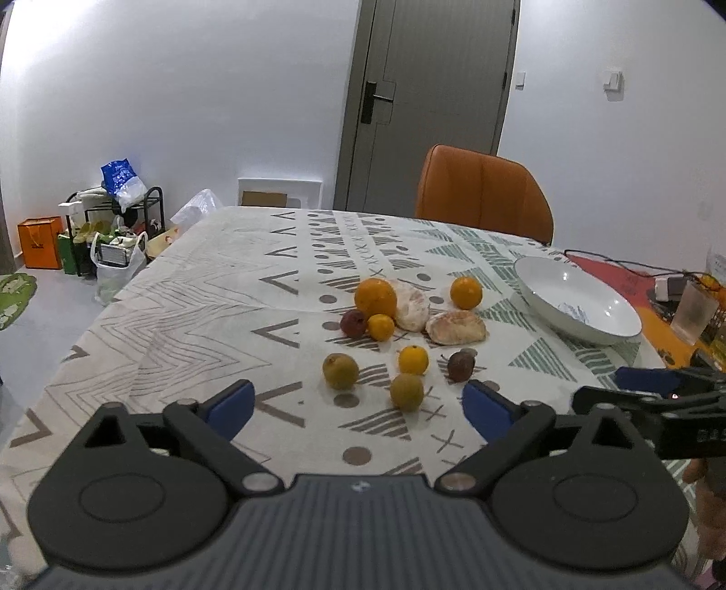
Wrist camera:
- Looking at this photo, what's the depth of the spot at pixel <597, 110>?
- 91.7 centimeters
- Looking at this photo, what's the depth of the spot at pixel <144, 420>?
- 7.9 centimeters
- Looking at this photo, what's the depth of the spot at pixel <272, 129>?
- 155.9 centimeters
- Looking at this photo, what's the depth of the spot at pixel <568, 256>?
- 67.9 centimeters
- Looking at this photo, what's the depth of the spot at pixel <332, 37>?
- 133.1 centimeters
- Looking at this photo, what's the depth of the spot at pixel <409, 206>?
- 185.4 centimeters
